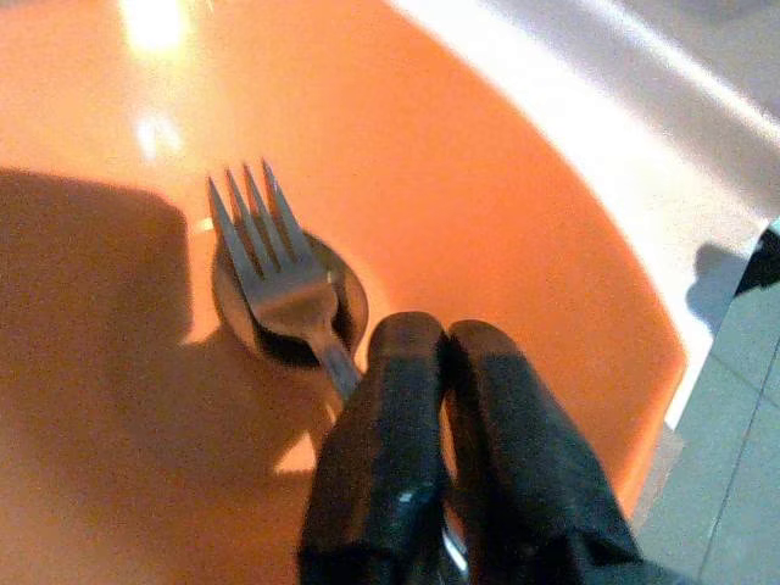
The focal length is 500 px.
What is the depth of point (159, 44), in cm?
13.9
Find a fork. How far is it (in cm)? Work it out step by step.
Location: (290, 297)
Endpoints: (247, 301), (325, 268)
Size in the image = sqrt((325 - 247)**2 + (301 - 268)**2) = 85 px
Actual size ~ 2.5 cm
Distance = focal length * actual size / size in the image = 500 * 2.5 / 85 = 14.7 cm
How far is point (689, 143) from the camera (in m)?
0.249
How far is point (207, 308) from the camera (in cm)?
15.3
